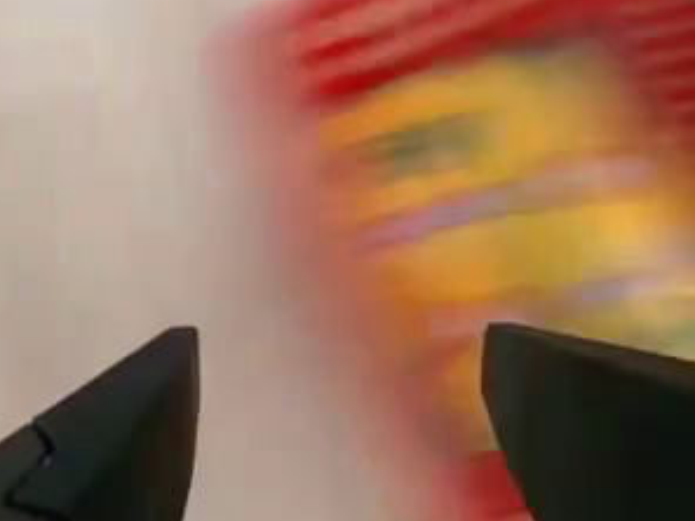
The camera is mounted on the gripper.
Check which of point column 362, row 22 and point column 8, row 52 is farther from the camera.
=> Point column 8, row 52.
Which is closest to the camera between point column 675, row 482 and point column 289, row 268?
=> Point column 675, row 482.
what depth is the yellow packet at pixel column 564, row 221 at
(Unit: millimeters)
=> 194 millimeters.
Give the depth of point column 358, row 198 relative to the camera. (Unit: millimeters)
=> 213 millimeters.
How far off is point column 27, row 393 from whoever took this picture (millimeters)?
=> 219 millimeters.
